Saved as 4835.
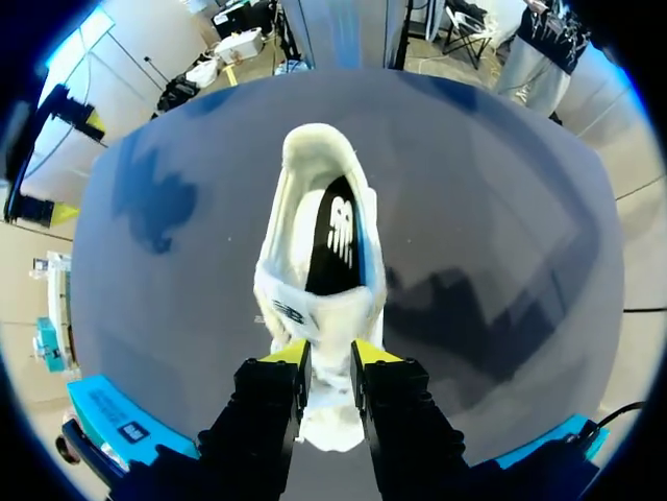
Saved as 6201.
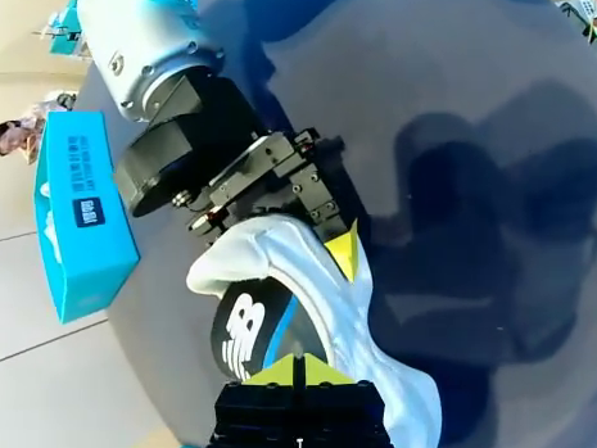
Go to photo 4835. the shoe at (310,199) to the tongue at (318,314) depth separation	0.061 meters.
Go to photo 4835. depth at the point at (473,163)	0.231 meters.
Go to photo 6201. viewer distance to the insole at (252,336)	0.137 meters.
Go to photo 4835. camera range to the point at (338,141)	0.128 meters.
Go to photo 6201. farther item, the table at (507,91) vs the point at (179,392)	The point at (179,392).
